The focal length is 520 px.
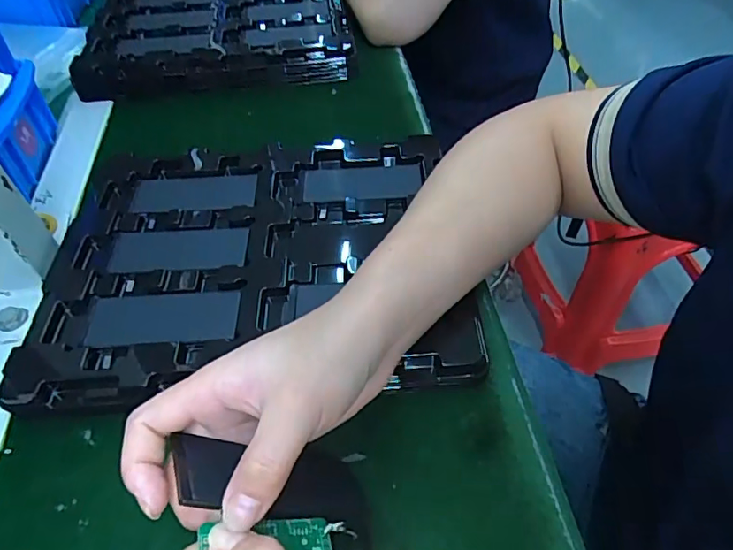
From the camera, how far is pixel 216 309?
329 millimetres

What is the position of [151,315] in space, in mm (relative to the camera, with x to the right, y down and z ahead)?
(-135, 25, 330)

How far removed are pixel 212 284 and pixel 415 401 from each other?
0.15m

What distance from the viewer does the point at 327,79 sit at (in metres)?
0.52

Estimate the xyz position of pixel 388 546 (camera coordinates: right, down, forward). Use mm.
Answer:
(11, 133, 252)

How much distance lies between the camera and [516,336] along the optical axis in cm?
112.6

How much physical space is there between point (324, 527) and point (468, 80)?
0.68m

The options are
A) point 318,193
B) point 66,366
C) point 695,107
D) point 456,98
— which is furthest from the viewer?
point 456,98

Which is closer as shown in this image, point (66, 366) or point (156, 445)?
point (156, 445)

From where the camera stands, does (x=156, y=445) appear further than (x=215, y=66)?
No

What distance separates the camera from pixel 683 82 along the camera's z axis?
272mm

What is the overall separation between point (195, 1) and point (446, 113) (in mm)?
387

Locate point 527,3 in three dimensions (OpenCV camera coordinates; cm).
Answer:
(23.2, -39.0, 73.5)

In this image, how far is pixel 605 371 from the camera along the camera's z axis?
1.07 m

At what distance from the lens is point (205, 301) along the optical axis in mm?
334

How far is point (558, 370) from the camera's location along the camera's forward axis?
0.54 metres

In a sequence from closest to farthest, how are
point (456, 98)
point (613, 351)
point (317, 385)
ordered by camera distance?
point (317, 385)
point (456, 98)
point (613, 351)

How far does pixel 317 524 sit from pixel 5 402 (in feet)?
0.65

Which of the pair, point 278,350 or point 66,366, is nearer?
point 278,350

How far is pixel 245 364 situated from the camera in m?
0.22

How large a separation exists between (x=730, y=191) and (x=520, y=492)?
0.18 metres

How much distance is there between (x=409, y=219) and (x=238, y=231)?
0.453 feet

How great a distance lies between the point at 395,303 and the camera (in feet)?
0.82
